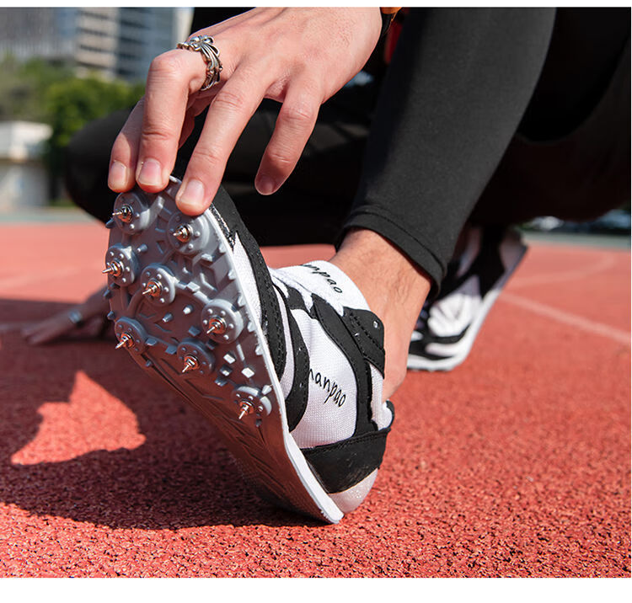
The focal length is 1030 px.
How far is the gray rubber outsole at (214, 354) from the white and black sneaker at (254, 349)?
2.1 centimeters
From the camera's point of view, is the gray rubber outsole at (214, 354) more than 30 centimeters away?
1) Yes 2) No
1
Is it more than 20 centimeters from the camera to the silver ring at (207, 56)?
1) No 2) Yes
2
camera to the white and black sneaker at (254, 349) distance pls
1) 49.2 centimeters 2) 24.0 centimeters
1
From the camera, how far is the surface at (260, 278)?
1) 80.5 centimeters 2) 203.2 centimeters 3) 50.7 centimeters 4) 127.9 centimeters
3
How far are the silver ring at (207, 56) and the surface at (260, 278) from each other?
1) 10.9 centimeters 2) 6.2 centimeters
1
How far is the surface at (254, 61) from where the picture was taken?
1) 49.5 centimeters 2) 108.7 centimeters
1
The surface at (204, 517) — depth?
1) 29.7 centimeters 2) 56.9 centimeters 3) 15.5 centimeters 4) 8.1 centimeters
2
